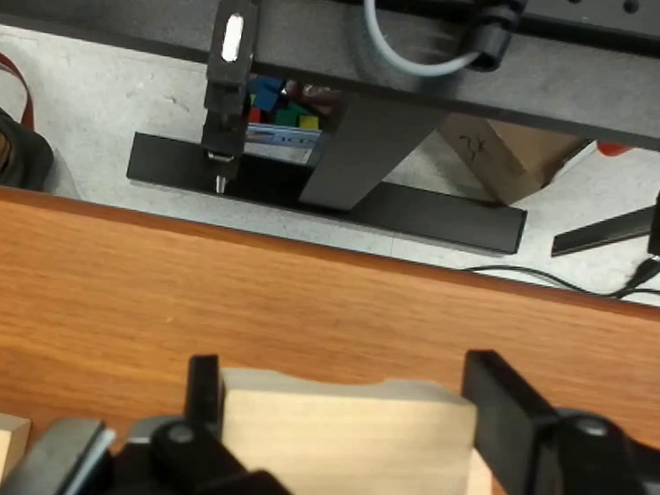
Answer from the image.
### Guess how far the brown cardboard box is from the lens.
From the viewpoint of this photo, the brown cardboard box is 35.3 inches away.

